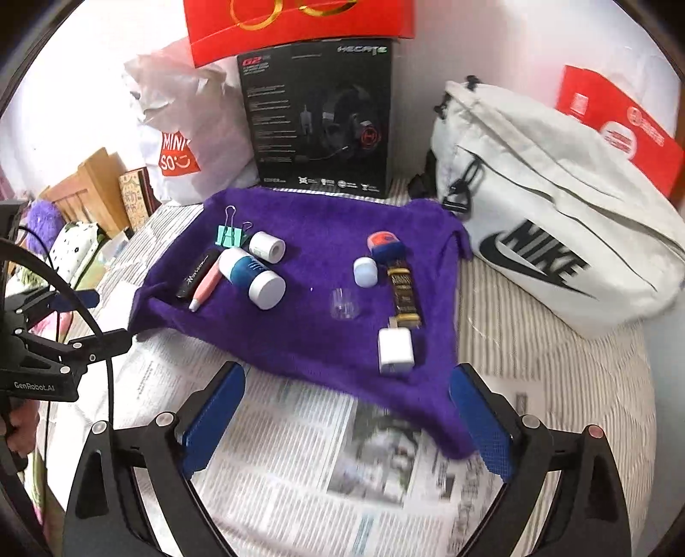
Tell me if the white charger cube is wider than 0.06 m.
nope
Where along the depth axis is the purple towel, counting from the camera? (Unit: m)
0.236
distance the purple towel near <296, 339> and the white charger cube near <396, 351>
(Unit: m)
0.093
